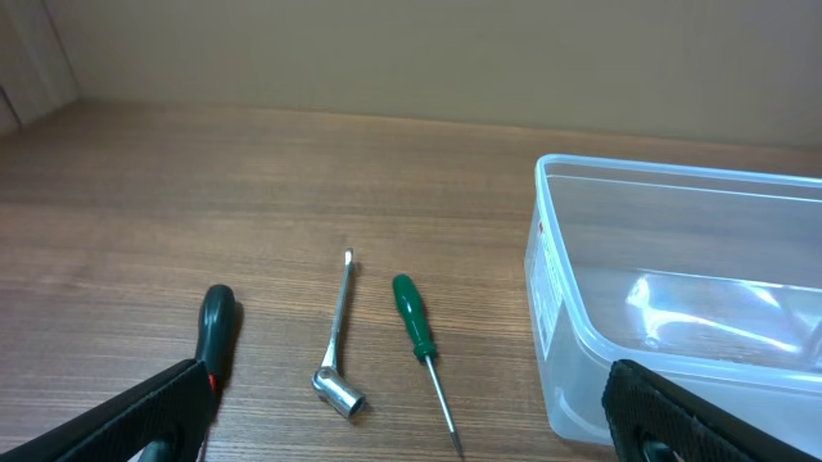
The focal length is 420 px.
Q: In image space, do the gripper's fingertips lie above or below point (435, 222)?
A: below
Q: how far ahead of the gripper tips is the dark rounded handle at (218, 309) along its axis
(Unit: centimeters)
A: about 15.8 cm
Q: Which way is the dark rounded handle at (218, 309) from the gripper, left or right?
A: left
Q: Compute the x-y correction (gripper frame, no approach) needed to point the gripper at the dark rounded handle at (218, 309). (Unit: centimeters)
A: left by 13.0 cm, down by 9.9 cm
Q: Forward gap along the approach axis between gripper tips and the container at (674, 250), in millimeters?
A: about 222 mm
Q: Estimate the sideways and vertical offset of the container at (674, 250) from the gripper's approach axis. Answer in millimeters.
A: right by 211 mm, down by 88 mm
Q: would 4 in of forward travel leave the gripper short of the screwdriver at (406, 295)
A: yes
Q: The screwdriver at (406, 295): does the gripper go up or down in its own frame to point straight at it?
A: down
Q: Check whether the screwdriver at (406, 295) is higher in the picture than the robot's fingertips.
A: yes
